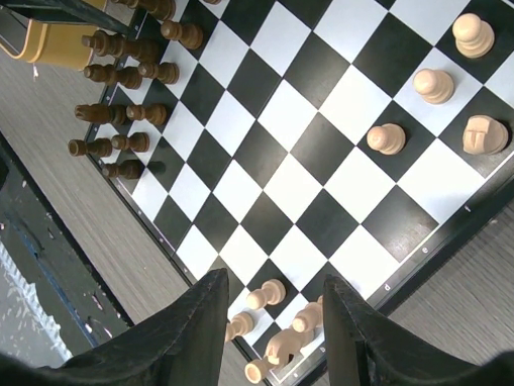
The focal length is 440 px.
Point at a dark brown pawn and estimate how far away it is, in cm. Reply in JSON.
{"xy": [185, 32], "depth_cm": 28.8}
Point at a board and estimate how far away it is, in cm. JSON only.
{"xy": [277, 201], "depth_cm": 28.3}
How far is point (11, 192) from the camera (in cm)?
50.3
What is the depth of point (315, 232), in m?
0.271
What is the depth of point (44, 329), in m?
0.509
